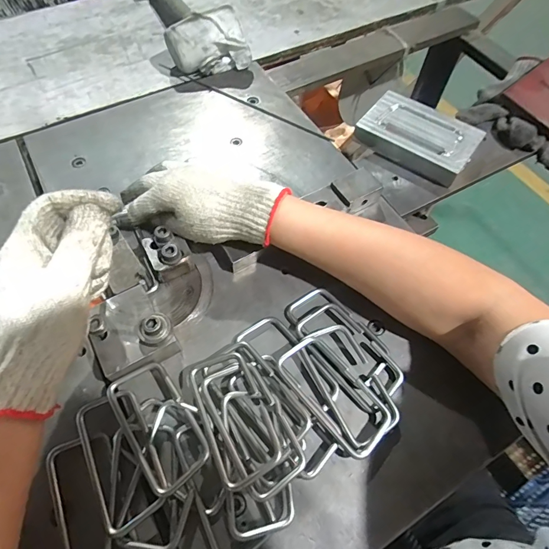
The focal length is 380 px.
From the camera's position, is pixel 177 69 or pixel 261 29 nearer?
pixel 177 69

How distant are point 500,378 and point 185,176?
1.078 ft

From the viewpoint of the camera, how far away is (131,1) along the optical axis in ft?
2.262

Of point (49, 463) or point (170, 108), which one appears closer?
point (49, 463)

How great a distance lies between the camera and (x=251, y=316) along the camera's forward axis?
0.378 metres

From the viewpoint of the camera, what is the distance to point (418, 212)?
469 mm

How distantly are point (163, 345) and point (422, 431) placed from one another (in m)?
0.239

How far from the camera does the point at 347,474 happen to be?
1.020ft

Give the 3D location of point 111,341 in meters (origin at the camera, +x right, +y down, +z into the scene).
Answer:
(-0.144, 0.059, 0.333)

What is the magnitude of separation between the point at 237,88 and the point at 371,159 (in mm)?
233

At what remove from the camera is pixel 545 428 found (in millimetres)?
261

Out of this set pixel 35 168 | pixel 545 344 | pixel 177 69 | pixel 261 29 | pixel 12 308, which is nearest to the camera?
pixel 12 308

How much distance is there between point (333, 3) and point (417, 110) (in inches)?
15.04

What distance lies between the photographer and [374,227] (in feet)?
1.150

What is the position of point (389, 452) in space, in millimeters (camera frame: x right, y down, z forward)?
(98, 151, 320)

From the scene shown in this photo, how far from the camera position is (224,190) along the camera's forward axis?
36.3 centimetres

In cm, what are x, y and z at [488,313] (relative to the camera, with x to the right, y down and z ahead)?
(17.3, 3.2, 30.3)

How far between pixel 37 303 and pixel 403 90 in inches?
37.37

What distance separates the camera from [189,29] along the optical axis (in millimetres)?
534

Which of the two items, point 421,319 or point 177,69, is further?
point 177,69

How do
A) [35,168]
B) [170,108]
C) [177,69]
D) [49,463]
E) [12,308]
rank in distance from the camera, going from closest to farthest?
[12,308], [49,463], [35,168], [170,108], [177,69]

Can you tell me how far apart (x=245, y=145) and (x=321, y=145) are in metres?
0.101

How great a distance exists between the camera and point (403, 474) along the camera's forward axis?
1.028ft
